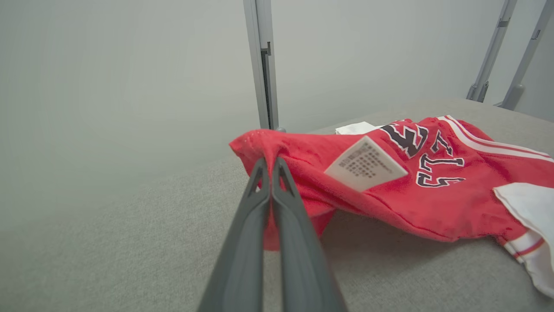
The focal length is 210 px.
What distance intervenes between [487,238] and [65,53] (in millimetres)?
735

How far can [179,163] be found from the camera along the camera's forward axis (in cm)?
62.2

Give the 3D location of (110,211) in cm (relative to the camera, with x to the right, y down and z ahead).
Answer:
(-23.3, 8.3, 28.9)

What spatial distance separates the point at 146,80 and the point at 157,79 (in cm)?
2.5

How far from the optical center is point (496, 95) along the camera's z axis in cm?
104.4

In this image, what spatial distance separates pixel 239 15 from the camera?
503 millimetres

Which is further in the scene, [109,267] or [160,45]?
[160,45]

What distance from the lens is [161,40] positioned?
465 millimetres

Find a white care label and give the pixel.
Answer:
(365,164)

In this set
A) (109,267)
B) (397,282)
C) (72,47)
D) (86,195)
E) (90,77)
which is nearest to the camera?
(397,282)

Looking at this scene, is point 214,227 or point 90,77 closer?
point 214,227

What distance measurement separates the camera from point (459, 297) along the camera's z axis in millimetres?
162

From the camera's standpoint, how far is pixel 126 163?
565 millimetres

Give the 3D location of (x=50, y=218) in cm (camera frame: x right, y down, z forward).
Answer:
(-33.2, 9.7, 29.2)

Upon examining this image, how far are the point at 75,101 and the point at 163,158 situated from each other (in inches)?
9.29

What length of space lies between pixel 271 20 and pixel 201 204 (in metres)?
0.487

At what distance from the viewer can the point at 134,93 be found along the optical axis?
49.5 cm

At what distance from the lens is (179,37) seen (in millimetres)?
476
